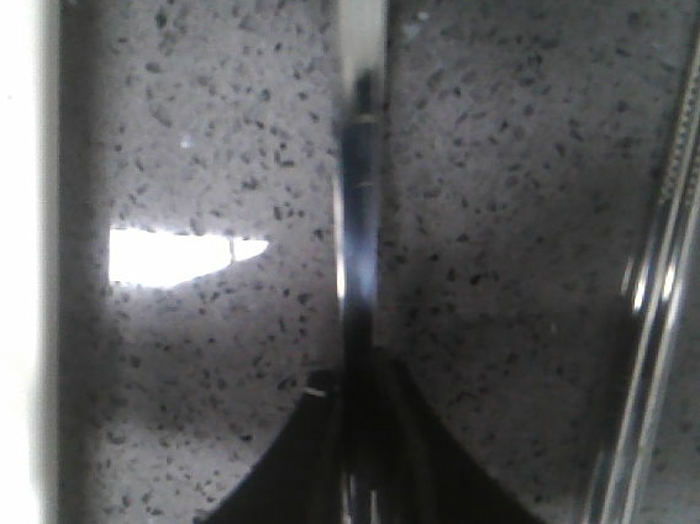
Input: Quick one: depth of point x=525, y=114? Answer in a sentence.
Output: The distance from the camera to point x=525, y=114 comes out to 113 millimeters.
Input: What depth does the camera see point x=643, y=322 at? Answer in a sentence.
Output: Seen from the camera, point x=643, y=322 lies at a depth of 123 millimeters.
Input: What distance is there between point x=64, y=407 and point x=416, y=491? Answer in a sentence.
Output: The direct distance between point x=64, y=407 and point x=416, y=491 works out to 79 millimeters.
